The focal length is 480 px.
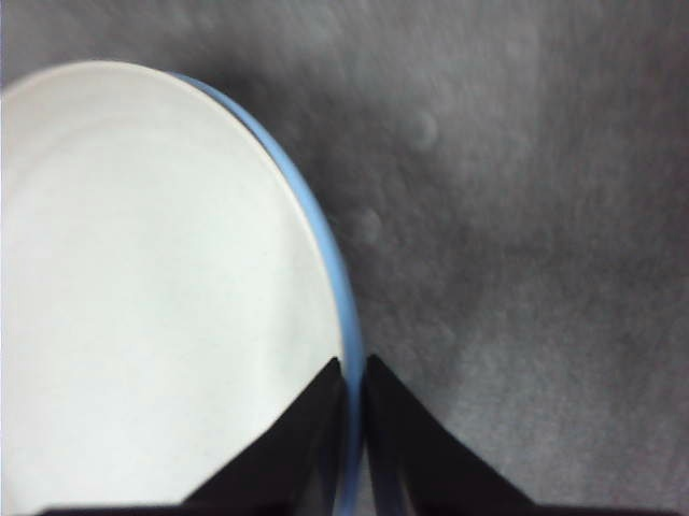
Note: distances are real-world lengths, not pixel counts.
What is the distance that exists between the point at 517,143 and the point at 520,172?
0.011 metres

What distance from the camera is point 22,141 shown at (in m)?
0.170

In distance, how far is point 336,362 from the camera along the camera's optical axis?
0.117 metres

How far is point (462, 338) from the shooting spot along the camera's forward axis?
0.180m

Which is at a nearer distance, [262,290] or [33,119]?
[262,290]

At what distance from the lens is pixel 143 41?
230mm

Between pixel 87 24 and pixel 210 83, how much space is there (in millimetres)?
78

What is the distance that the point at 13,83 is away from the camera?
0.807 ft

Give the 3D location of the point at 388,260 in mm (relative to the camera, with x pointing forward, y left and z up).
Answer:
(190, -14, -2)

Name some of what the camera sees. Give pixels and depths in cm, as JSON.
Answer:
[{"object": "blue plate", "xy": [342, 300], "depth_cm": 11.0}, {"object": "white plate", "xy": [151, 300], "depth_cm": 15.7}]

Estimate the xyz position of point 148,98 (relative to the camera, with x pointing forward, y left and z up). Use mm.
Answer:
(142, 60, 46)

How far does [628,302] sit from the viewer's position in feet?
0.556

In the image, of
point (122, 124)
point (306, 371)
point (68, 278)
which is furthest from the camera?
point (68, 278)

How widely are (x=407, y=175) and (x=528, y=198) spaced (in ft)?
0.152

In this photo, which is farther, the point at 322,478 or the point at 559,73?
the point at 559,73

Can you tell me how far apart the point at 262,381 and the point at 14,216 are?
12.2 cm

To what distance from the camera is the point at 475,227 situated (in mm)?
184

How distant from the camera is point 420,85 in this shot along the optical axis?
0.644 feet
